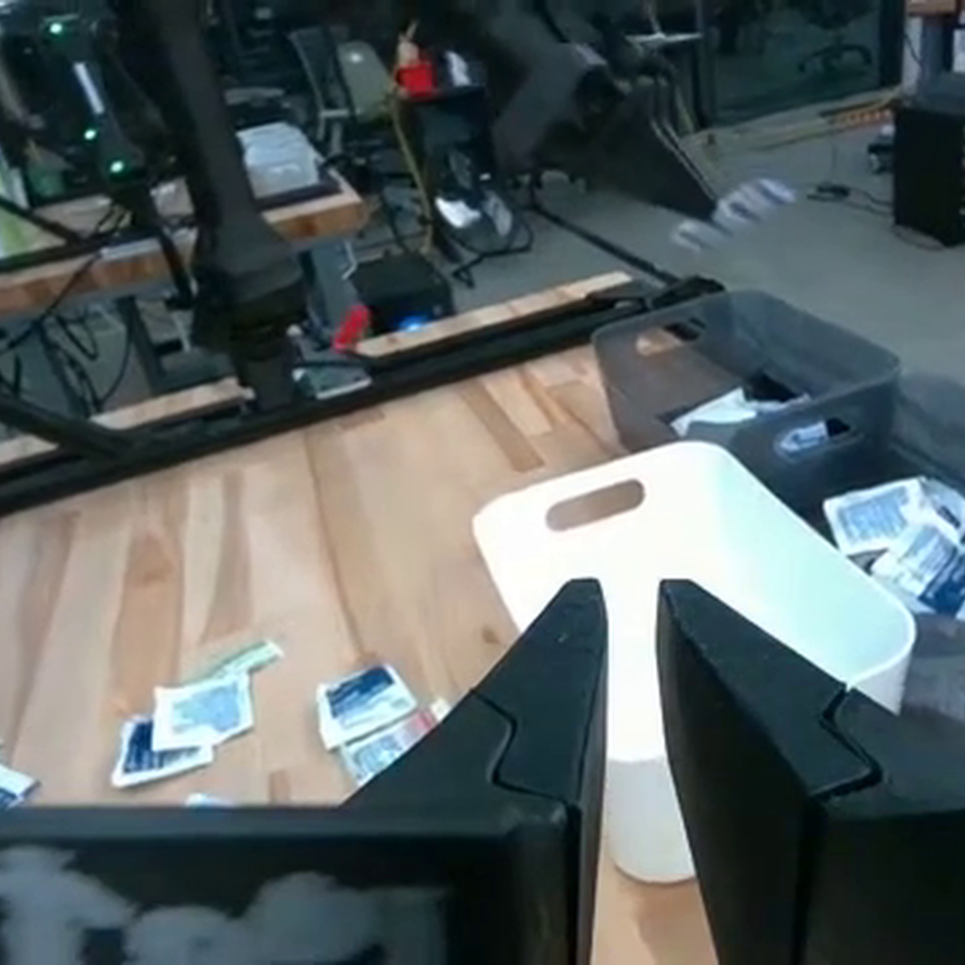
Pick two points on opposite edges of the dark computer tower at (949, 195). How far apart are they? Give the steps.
Actual size ≈ 47.3 cm
Edge pixels: (948, 245), (953, 106)
Apparent size = √((953 - 948)² + (245 - 106)²) = 139 px
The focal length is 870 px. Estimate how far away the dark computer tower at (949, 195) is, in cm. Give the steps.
Depth = focal length × actual size / apparent size = 870 × 47.3 / 139 = 296.1 cm
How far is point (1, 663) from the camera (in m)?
0.54
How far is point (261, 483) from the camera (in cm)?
69.2
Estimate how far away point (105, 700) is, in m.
0.49
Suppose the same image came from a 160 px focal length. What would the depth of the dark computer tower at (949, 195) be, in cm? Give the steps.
Depth = focal length × actual size / apparent size = 160 × 47.3 / 139 = 54.4 cm
